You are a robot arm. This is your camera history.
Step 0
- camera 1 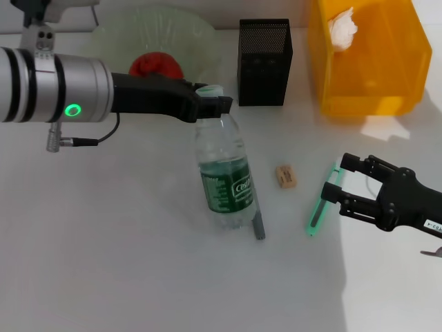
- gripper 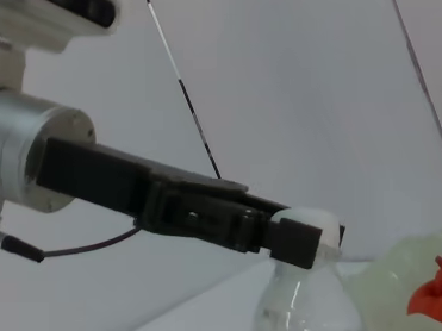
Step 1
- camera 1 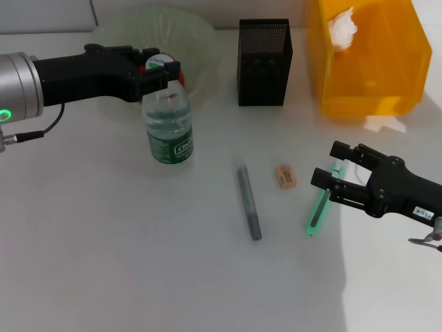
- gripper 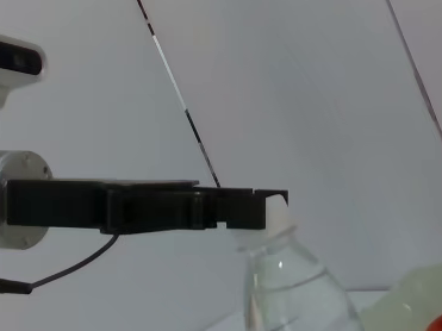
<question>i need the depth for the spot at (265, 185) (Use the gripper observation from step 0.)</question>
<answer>0.936 m</answer>
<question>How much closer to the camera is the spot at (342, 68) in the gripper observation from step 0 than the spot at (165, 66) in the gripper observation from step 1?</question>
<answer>0.253 m</answer>
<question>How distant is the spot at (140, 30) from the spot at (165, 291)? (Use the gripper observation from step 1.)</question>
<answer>0.352 m</answer>
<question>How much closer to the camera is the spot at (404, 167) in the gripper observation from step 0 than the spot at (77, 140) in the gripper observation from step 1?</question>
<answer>0.223 m</answer>
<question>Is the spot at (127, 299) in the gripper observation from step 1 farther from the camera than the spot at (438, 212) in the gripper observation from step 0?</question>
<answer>Yep</answer>
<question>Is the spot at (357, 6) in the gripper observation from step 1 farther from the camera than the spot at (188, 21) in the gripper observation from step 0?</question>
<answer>Nope</answer>
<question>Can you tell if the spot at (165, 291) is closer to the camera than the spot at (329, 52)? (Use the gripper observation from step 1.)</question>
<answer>Nope</answer>
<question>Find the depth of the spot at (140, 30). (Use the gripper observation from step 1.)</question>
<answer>0.981 m</answer>
